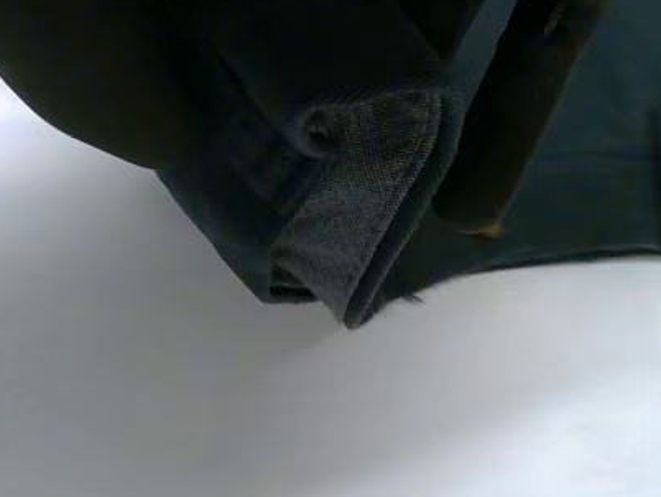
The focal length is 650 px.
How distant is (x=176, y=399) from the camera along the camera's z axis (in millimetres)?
193

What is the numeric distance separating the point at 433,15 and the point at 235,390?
0.402 feet

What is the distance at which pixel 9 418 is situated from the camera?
179mm

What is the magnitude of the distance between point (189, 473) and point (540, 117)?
0.451 feet

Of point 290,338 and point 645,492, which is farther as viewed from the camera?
point 645,492

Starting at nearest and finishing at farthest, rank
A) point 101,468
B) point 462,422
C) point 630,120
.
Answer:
1. point 101,468
2. point 462,422
3. point 630,120

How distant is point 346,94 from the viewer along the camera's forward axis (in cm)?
7.4

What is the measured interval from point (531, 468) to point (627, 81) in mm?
161

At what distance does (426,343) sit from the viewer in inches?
8.66

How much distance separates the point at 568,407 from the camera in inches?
9.26

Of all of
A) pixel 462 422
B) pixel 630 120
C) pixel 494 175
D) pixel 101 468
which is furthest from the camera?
pixel 630 120

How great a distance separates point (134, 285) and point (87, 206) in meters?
0.029

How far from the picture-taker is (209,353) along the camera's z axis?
198 mm

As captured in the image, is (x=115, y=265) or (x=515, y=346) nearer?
(x=115, y=265)

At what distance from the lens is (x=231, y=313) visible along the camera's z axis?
202mm

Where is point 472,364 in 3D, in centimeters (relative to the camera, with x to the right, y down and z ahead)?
(4.7, 3.9, 22.5)

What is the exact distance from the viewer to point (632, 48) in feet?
0.908

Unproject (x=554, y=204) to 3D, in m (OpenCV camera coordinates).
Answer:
(0.086, -0.017, 0.256)

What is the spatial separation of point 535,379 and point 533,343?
1.2 cm

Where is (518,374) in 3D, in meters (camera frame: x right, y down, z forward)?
(0.064, 0.043, 0.231)

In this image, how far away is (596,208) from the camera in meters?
0.262

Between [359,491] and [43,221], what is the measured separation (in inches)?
5.00

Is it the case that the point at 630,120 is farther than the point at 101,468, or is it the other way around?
the point at 630,120
